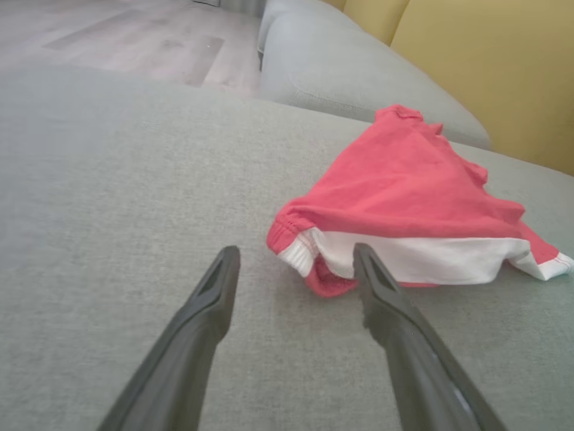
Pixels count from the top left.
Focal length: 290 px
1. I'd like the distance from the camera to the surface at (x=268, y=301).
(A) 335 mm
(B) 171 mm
(B)
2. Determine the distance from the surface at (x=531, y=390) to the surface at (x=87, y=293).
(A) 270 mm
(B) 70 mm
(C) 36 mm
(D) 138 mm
(A)
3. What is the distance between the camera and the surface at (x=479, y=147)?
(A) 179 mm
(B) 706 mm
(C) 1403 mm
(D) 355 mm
(B)
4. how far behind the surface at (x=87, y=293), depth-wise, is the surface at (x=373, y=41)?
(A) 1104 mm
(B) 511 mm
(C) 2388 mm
(A)
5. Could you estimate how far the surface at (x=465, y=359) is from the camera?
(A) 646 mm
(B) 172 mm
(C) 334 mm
(B)
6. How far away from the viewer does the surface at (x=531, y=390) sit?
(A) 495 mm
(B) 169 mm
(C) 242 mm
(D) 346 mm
(B)
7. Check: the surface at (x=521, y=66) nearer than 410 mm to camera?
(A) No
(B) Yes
(A)
